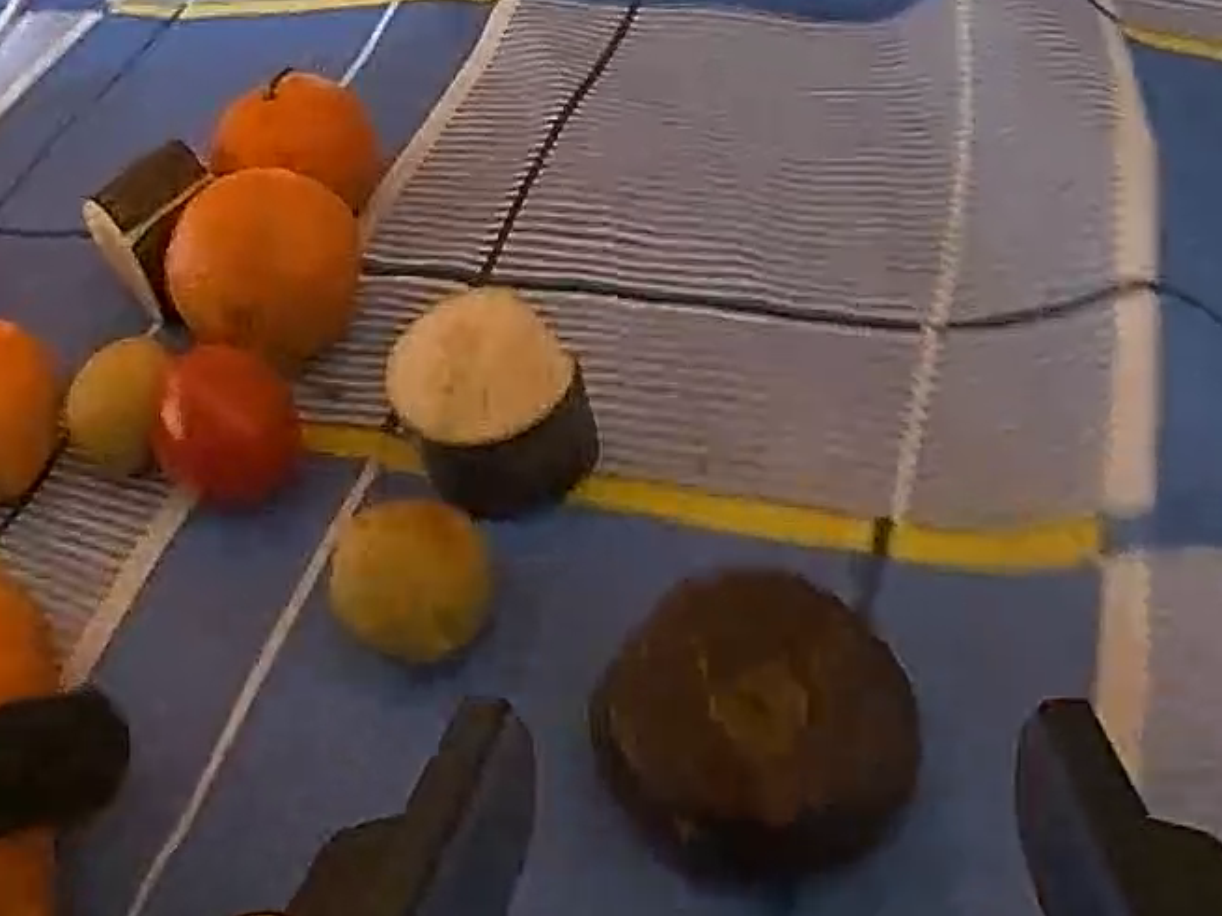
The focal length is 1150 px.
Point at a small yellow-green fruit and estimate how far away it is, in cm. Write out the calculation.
Location: (407, 566)
Edge pixels: (410, 500), (410, 663)
Size in the image = 663 − 500 = 163 px
True size ≈ 2.5 cm
Depth = focal length × true size ÷ size in the image = 1150 × 2.5 ÷ 163 = 17.6 cm
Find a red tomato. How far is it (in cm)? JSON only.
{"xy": [221, 415], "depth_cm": 18.8}
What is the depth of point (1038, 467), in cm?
18.3
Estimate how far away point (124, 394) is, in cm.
19.8
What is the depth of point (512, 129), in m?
0.27
